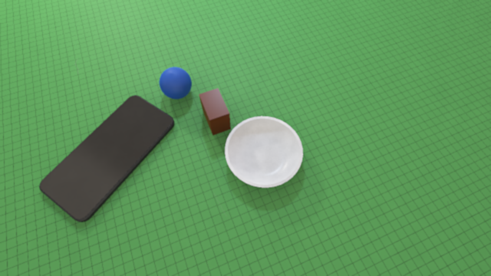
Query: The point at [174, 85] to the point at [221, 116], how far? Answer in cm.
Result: 7.3 cm
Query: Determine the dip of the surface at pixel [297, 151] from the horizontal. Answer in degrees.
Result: 53°
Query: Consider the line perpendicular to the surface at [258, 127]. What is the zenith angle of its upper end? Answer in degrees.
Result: 46°
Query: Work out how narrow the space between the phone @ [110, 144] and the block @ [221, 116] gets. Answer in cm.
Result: 3.8 cm
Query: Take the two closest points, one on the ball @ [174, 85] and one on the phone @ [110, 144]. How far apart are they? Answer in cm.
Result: 1.8 cm
